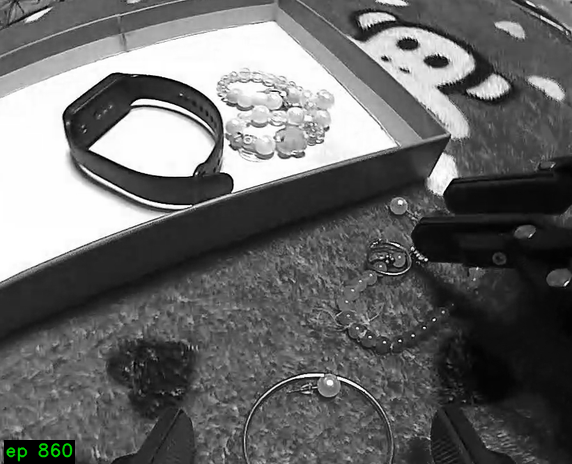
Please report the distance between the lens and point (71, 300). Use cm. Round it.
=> About 15 centimeters from the camera.
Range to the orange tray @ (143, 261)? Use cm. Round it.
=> Close to 15 centimeters.
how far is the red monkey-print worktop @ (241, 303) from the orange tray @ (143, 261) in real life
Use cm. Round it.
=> It comes to 4 centimeters.
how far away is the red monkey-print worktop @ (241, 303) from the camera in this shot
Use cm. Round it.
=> Estimated at 16 centimeters.
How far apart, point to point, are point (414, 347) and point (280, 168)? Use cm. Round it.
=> Roughly 10 centimeters in a straight line.
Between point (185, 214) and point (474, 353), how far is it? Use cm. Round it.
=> Estimated: 12 centimeters.
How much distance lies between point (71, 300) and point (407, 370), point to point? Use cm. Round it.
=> Estimated: 13 centimeters.
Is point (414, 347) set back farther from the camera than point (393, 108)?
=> no
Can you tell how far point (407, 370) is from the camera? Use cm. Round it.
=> Around 14 centimeters.
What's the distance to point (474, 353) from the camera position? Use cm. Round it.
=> 15 centimeters or so.
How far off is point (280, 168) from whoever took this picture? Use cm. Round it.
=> Point (280, 168) sits about 20 centimeters away.
